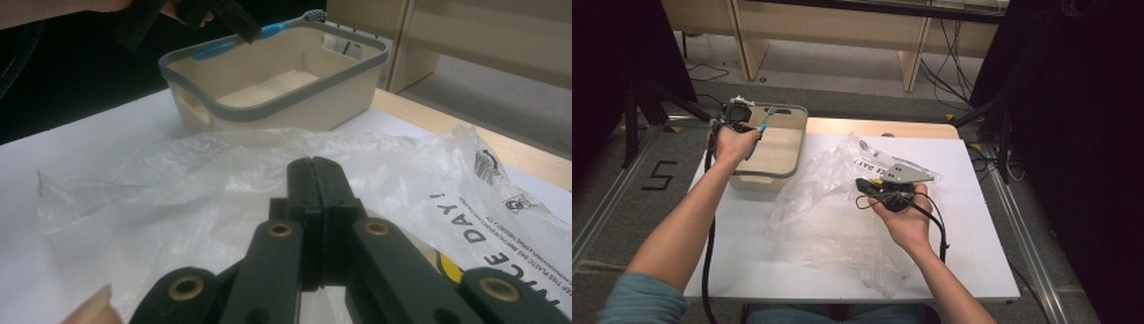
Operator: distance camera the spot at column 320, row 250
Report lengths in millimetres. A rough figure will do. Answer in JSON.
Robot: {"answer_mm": 80}
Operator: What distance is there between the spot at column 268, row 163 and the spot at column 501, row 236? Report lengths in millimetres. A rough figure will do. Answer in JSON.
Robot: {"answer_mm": 227}
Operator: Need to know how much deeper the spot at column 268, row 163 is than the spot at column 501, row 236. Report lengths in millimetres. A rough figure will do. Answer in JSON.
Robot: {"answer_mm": 79}
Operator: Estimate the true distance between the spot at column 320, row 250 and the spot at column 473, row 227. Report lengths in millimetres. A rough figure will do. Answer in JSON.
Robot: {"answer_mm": 243}
